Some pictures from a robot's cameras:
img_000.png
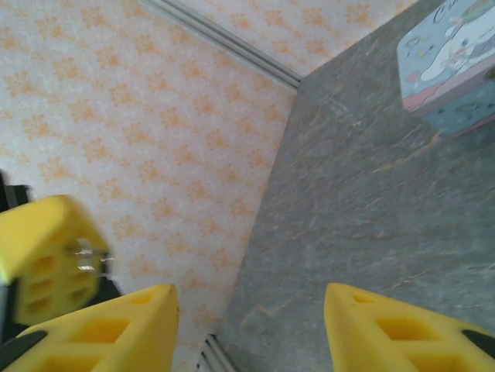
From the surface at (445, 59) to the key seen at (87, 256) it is 366 mm.
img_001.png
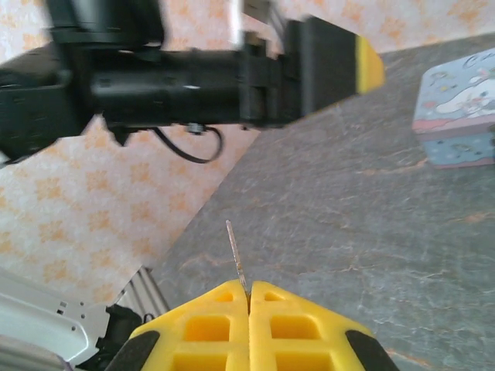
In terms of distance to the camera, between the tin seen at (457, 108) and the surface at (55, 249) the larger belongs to the surface at (55, 249).
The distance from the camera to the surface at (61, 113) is 201 mm.
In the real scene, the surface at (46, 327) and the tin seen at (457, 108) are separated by 555 mm, point to point.
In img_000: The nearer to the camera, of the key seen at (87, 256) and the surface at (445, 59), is the key seen at (87, 256).
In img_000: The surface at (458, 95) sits 297 mm from the camera.
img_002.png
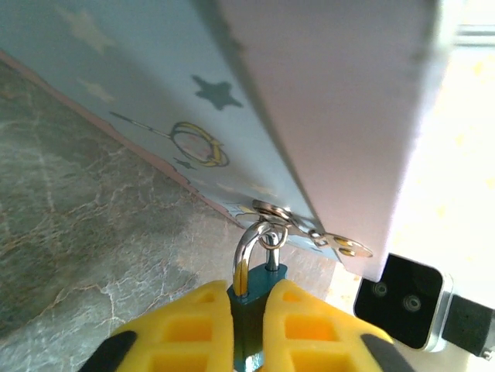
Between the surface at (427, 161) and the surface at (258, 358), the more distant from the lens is the surface at (427, 161).
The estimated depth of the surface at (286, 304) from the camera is 77 mm.
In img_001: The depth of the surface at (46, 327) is 360 mm.
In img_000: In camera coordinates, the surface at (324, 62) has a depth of 776 mm.
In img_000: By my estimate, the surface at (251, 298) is 629 mm from the camera.
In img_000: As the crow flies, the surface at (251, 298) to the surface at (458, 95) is 508 mm.
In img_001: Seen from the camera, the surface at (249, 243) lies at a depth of 558 mm.
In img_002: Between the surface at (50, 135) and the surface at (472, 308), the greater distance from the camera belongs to the surface at (472, 308).
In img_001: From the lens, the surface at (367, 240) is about 408 mm away.
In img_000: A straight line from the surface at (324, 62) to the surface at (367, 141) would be 377 mm long.
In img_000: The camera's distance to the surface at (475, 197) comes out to 306 mm.
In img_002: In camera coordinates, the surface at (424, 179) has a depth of 583 mm.
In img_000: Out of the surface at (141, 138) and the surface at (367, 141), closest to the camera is the surface at (367, 141).
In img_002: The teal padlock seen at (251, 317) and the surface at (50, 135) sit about 69 mm from each other.
